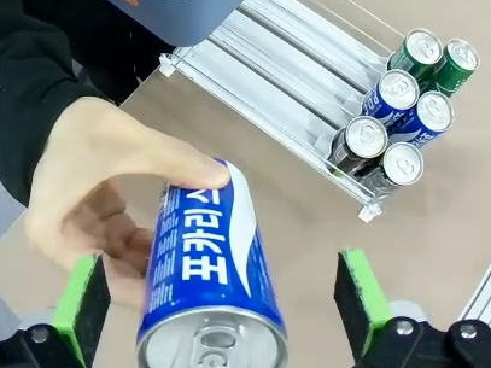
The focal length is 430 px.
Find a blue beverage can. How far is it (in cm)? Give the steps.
Location: (393, 97)
Edges: (375, 85), (406, 111)
Apparent span = √((406 − 375)² + (111 − 85)²) = 40 px
Real span ≈ 4.8 cm
Depth = focal length × real span ÷ apparent span = 430 × 4.8 ÷ 40 = 51.6 cm
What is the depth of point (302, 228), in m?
0.581
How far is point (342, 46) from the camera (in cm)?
66.0
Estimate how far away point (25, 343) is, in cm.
9.0
